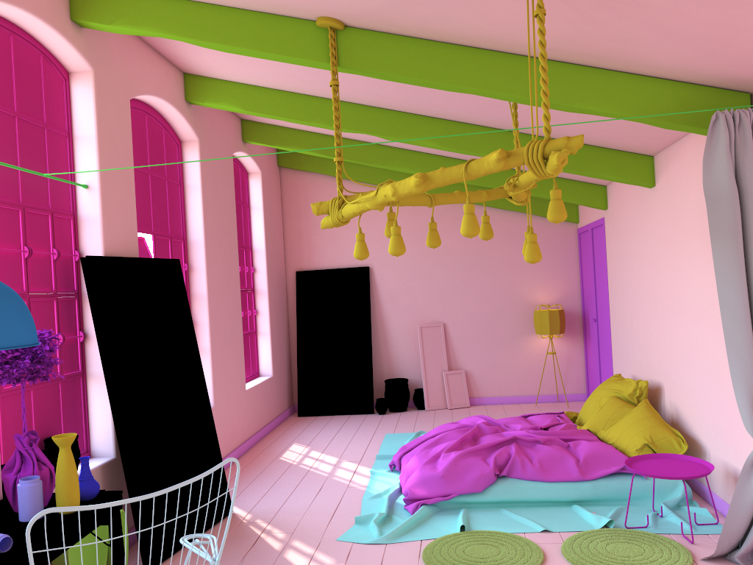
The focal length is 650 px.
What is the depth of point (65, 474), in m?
3.213
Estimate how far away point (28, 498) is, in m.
3.163
